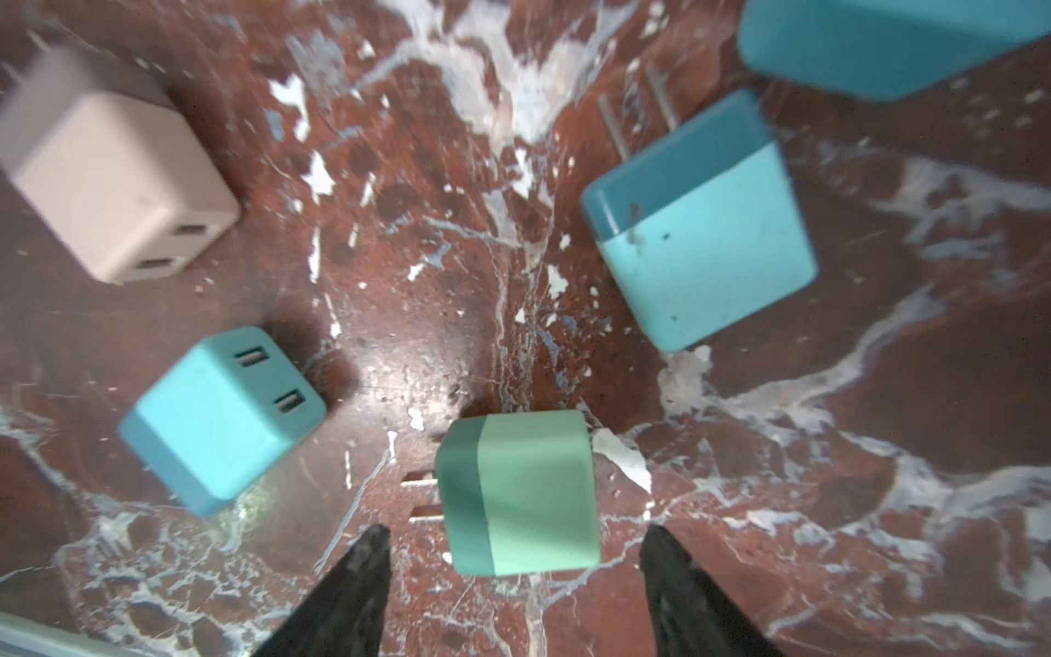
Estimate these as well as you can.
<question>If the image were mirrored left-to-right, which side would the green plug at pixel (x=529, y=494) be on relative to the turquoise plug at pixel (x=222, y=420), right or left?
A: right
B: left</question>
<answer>B</answer>
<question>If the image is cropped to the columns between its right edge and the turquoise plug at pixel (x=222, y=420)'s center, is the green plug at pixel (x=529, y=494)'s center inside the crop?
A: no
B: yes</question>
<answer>B</answer>
